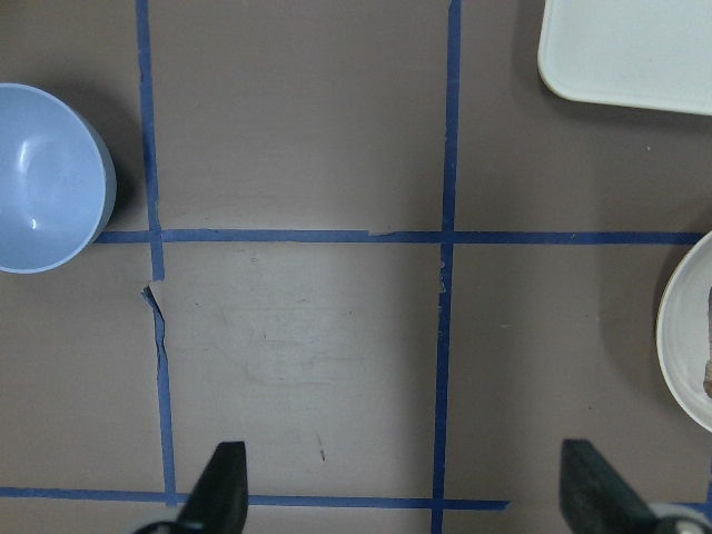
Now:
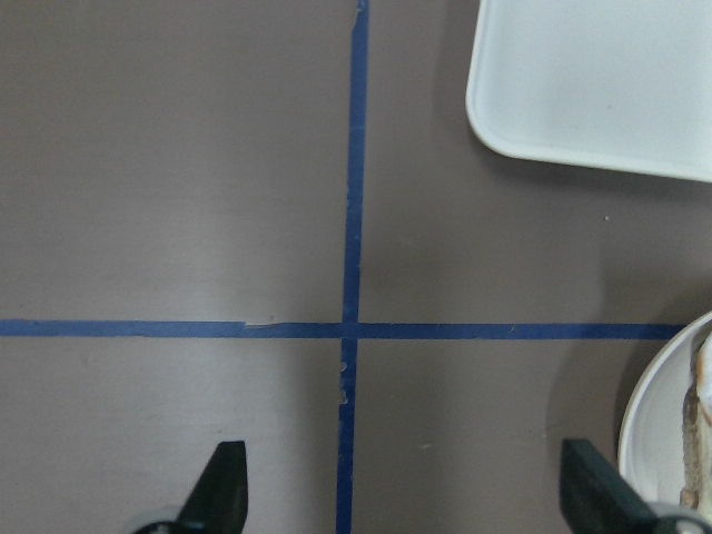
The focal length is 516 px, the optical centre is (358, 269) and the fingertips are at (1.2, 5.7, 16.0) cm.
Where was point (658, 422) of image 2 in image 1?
[688, 309]
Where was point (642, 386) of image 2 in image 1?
[671, 282]
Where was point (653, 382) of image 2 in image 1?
[681, 278]
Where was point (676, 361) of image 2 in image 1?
[703, 261]
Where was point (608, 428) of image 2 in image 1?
[648, 315]
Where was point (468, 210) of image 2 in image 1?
[539, 144]
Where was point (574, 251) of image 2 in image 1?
[623, 175]
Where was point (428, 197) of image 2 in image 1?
[508, 134]
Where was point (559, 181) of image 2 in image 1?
[610, 119]
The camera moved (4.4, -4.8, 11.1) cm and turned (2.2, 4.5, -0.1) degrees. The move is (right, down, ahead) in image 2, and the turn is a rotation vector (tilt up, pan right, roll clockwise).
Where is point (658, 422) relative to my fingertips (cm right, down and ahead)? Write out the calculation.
Same point in image 1: (688, 309)
Lens distortion: small
With the camera's turn undone = (688, 309) rotated by (-2.2, -4.5, 0.1) degrees = (634, 327)
Shift in y = 327 − 422 = -95 px
Pixels from centre = 327 − 269 = 58 px
Depth = (focal length × move down − pixels from centre × move ahead) ÷ shift = (516 × (-4.8) − 58 × 11.1) ÷ (-95) = (-2476.8 − 643.8) ÷ (-95) = -3120.6 ÷ (-95) = 32.8 cm
Right of the camera = (x − centre x) × depth ÷ focal length = (658 − 358) × 32.8 ÷ 516 = 19.1 cm
Down from the camera = (y − centre y) × depth ÷ focal length = (422 − 269) × 32.8 ÷ 516 = 9.7 cm
From the fingertips = (right, down, depth) − fingertips = (19.1, 9.7, 32.8) − (1.2, 5.7, 16.0) = (17.9, 4.0, 16.8) cm
Is that point where the fingertips would close? no
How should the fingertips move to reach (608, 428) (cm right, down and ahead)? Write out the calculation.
Same point in image 1: (648, 315)
Lens distortion: small
With the camera's turn undone = (648, 315) rotated by (-2.2, -4.5, 0.1) degrees = (598, 333)
Shift in y = 333 − 428 = -95 px
Pixels from centre = 333 − 269 = 64 px
Depth = (focal length × move down − pixels from centre × move ahead) ÷ shift = (516 × (-4.8) − 64 × 11.1) ÷ (-95) = (-2476.8 − 710.4) ÷ (-95) = -3187.2 ÷ (-95) = 33.5 cm
Right of the camera = (x − centre x) × depth ÷ focal length = (608 − 358) × 33.5 ÷ 516 = 16.2 cm
Down from the camera = (y − centre y) × depth ÷ focal length = (428 − 269) × 33.5 ÷ 516 = 10.3 cm
From the fingertips = (right, down, depth) − fingertips = (16.2, 10.3, 33.5) − (1.2, 5.7, 16.0) = (15.0, 4.6, 17.5) cm
Is that point where the fingertips would close? no
